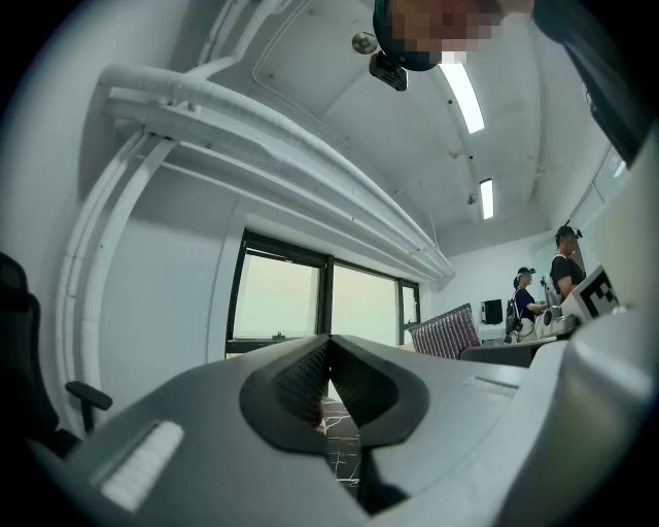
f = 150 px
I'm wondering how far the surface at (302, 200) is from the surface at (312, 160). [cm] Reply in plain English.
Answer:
distance from the surface at (312, 160) to the surface at (302, 200) is roughly 44 cm
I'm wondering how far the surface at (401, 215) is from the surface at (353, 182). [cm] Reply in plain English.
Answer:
distance from the surface at (353, 182) to the surface at (401, 215) is roughly 60 cm
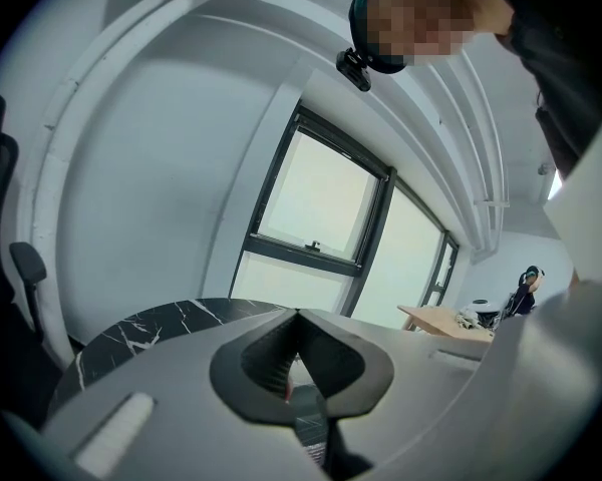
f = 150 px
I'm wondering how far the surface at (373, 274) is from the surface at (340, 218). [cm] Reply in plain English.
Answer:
distance from the surface at (340, 218) to the surface at (373, 274) is roughly 63 cm
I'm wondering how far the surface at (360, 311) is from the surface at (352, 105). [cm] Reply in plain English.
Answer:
distance from the surface at (352, 105) to the surface at (360, 311) is roughly 160 cm
